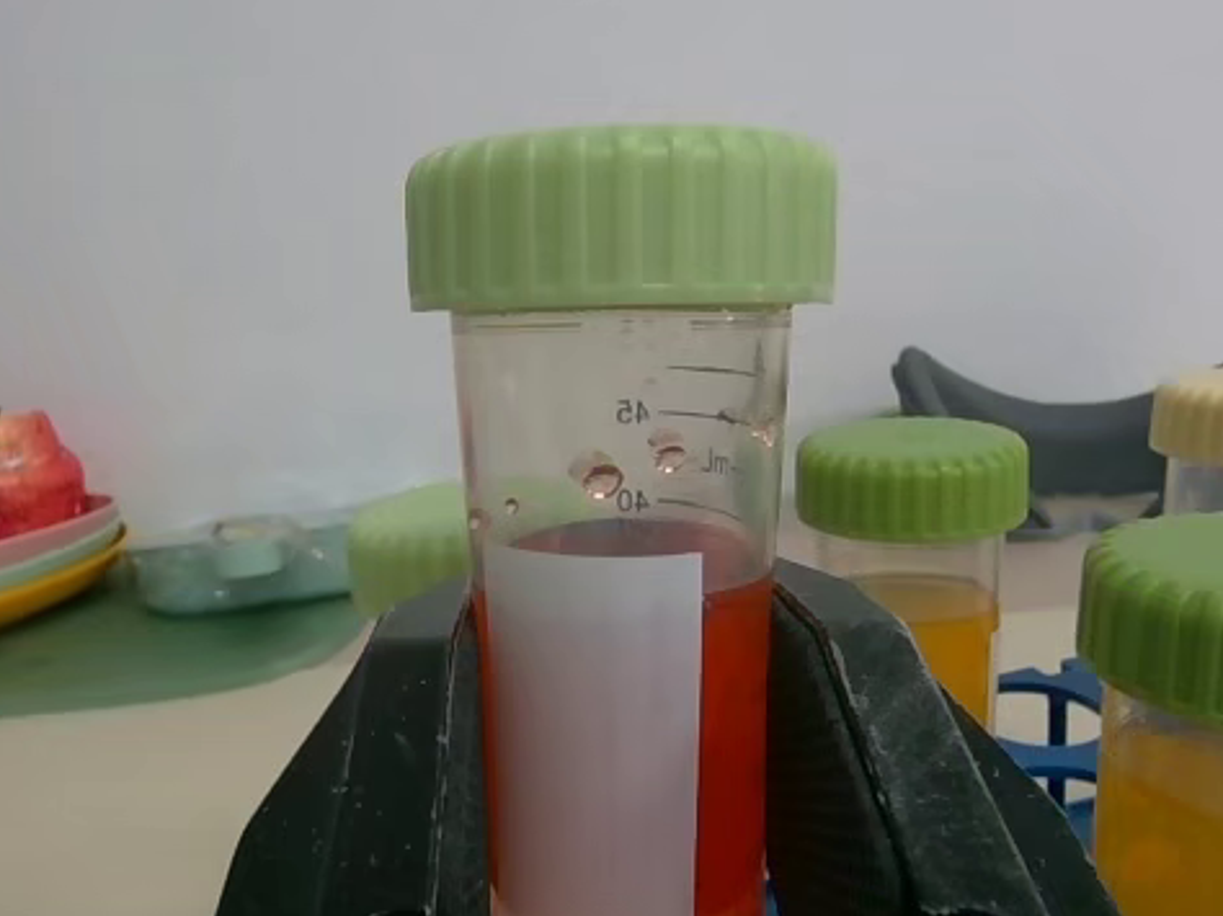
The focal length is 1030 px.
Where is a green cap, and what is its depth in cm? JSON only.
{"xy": [597, 218], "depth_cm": 7.1}
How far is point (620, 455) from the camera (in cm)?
7.8
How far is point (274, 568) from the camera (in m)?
0.453
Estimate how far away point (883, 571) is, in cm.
15.4
